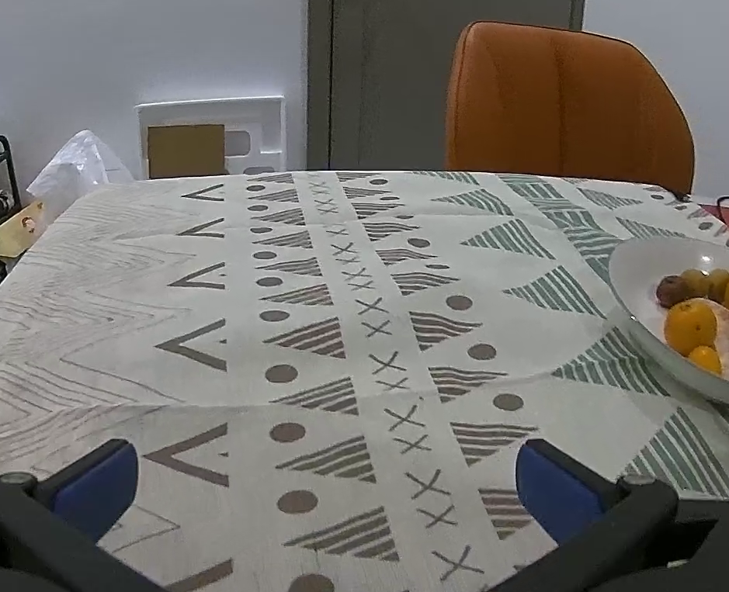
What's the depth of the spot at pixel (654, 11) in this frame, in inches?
Around 51.8 in

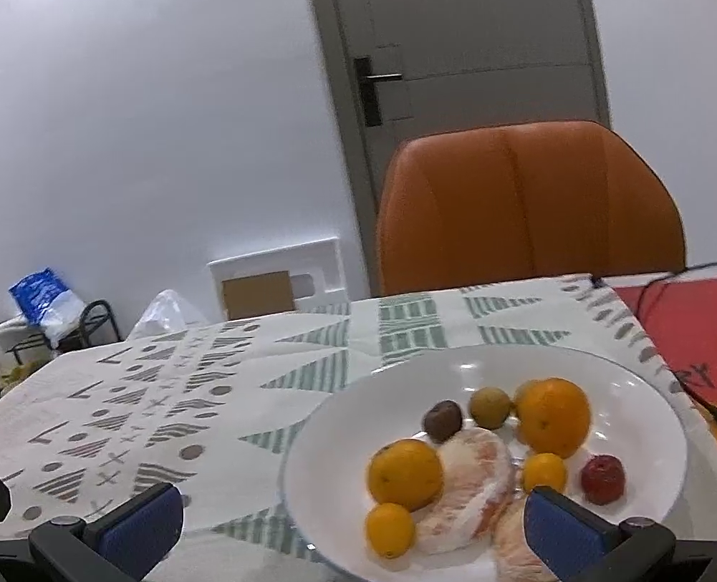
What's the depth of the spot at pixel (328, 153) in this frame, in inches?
Around 68.4 in

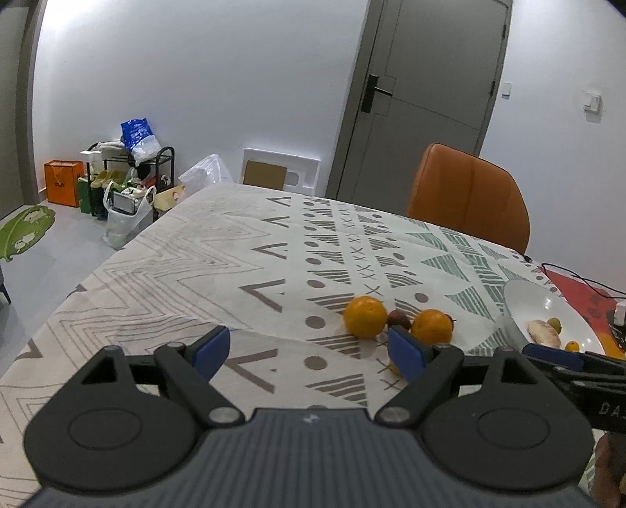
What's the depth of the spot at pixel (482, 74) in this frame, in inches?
Around 51.0 in

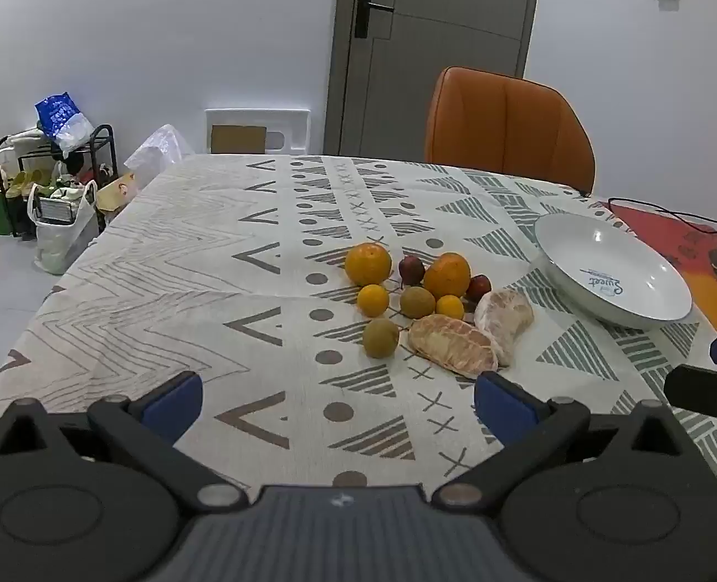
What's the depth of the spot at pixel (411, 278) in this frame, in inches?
Around 14.4 in

